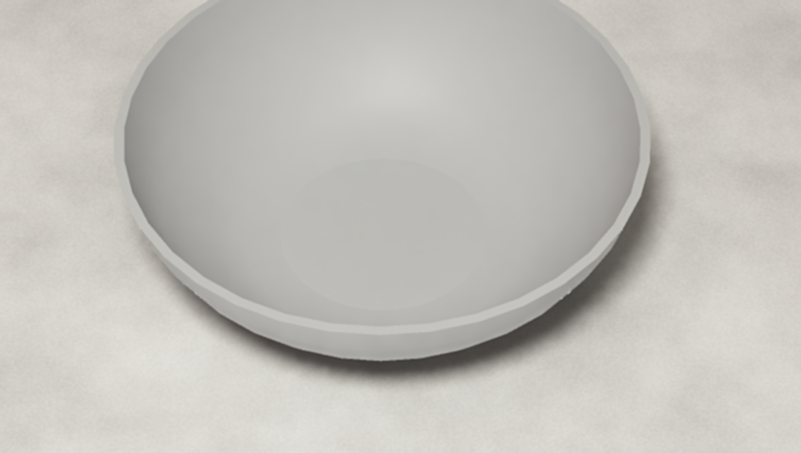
The direct distance between the bowl @ [382, 165] and the spot at [598, 107] works out to 7 centimeters.
The spot at [552, 62] appears at a camera distance of 73 centimeters.
Looking through the camera, the bowl @ [382, 165] is about 74 centimeters away.
